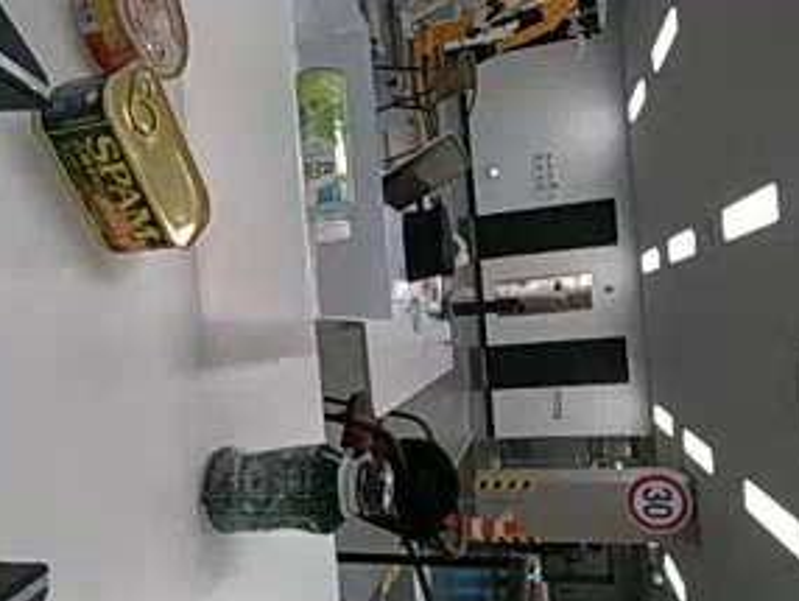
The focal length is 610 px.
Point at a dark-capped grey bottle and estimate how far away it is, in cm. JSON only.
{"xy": [297, 487], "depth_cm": 41.9}
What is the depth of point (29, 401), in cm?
29.8
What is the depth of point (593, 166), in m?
7.095
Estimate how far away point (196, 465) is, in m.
0.437
